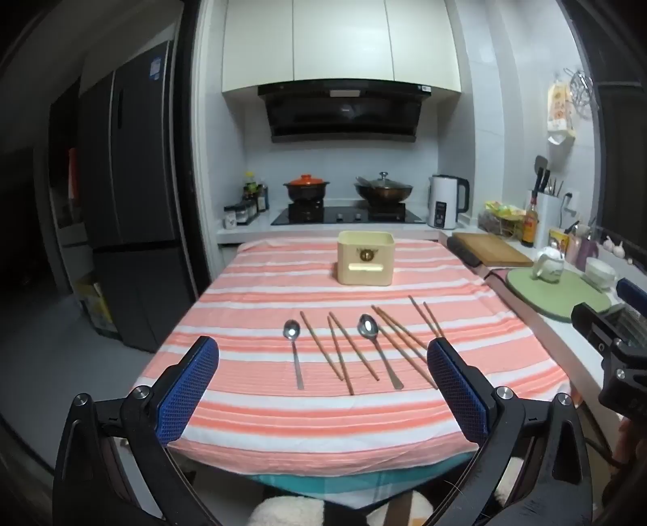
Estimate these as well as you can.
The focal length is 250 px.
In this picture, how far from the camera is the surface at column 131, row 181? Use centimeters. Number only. 93.3
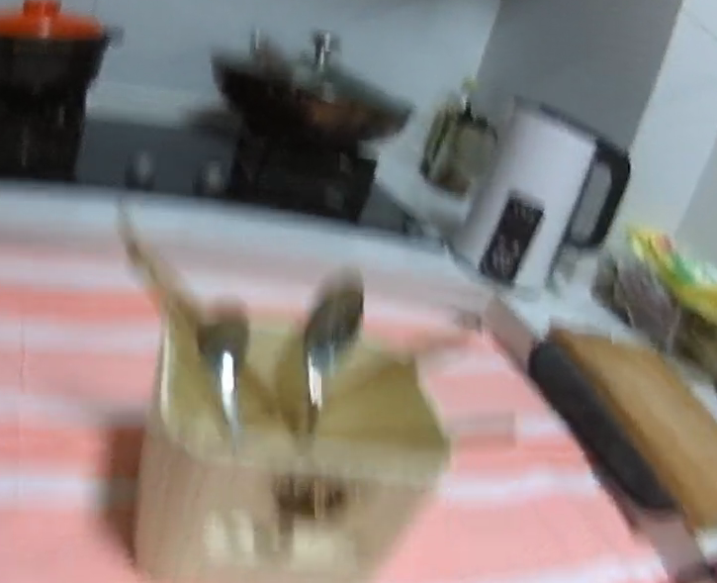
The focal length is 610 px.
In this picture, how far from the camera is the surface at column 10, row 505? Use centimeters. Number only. 31.5
